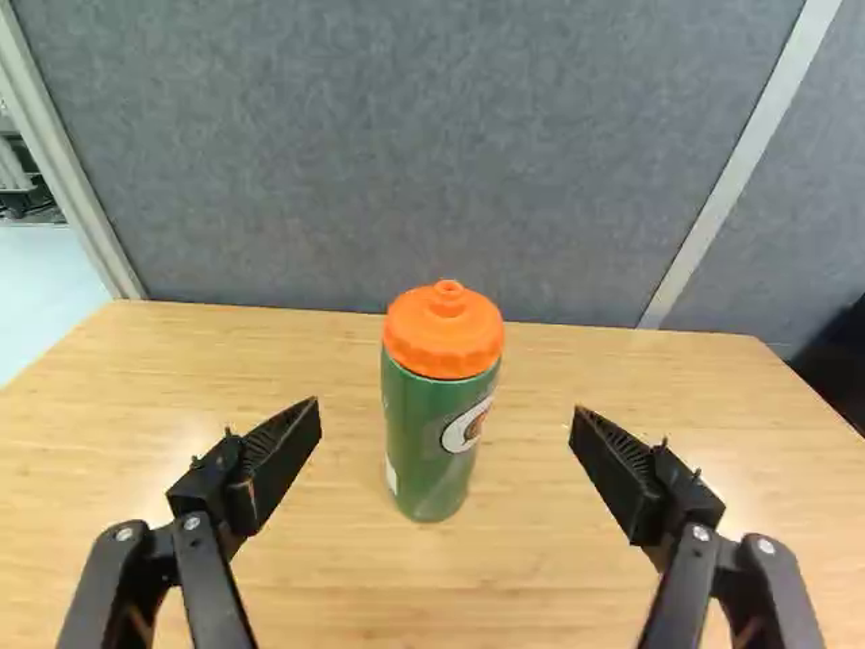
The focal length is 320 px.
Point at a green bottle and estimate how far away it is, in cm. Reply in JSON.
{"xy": [442, 341], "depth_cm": 16.3}
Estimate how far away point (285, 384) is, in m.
0.388
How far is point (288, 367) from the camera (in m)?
0.411
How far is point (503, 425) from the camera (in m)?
0.369
